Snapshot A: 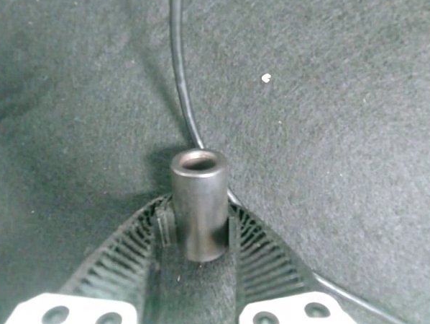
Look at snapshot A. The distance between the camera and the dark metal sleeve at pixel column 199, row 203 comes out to 4 inches.
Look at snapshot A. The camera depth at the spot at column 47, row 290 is 5 inches.
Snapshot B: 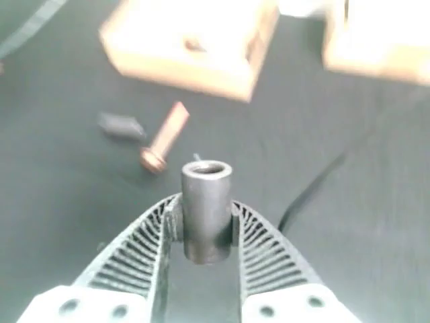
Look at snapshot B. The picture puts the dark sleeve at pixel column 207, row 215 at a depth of 4 inches.
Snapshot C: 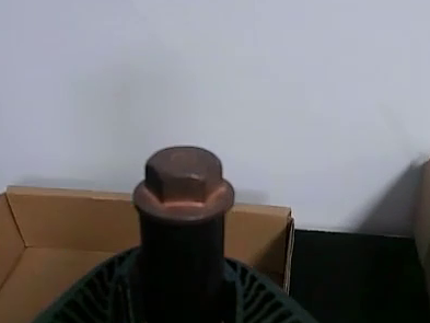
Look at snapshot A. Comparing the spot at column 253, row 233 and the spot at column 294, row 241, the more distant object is the spot at column 294, row 241.
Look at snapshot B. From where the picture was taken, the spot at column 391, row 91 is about 13 inches away.
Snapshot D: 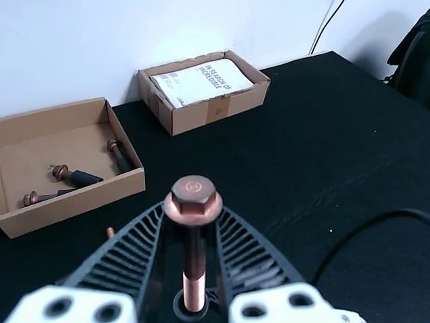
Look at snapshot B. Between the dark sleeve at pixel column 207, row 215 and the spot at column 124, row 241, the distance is 1 inch.
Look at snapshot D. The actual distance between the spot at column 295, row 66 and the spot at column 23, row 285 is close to 27 inches.
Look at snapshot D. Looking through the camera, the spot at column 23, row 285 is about 13 inches away.
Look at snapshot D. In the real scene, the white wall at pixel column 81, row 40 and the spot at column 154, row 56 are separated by 5 inches, point to point.
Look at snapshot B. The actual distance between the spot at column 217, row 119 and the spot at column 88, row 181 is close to 5 inches.
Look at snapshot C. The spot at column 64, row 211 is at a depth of 10 inches.
